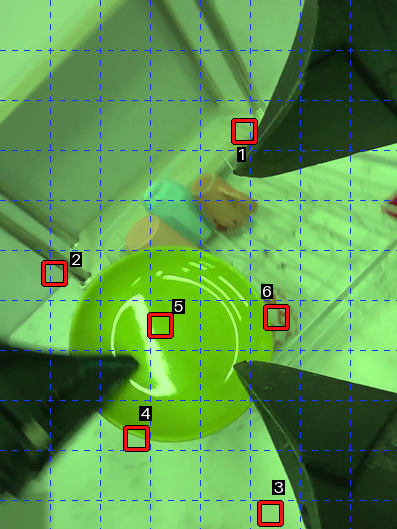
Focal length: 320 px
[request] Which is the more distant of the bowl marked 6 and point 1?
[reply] Point 1.
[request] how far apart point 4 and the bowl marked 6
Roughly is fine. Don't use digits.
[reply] Two hundred ninety-three millimetres.
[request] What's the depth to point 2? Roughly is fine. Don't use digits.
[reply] Seven hundred ninety-three millimetres.
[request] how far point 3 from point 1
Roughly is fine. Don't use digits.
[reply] Five hundred sixty-five millimetres.
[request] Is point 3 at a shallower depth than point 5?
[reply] Nope.
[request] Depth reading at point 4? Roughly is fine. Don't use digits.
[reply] Four hundred forty-eight millimetres.
